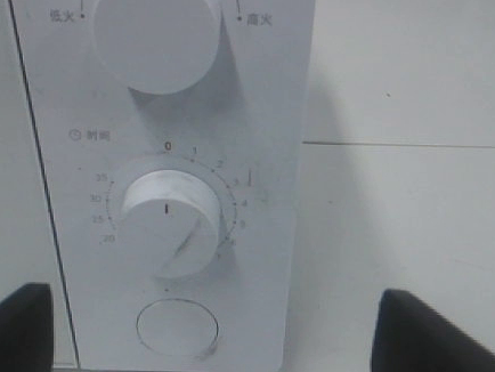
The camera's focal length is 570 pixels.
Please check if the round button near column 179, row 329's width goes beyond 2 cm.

yes

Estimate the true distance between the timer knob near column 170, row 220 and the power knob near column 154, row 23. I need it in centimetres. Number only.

6.9

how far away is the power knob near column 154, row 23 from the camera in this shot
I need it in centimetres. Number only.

16.0

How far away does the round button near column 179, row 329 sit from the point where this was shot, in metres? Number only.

0.247

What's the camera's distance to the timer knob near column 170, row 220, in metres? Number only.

0.196

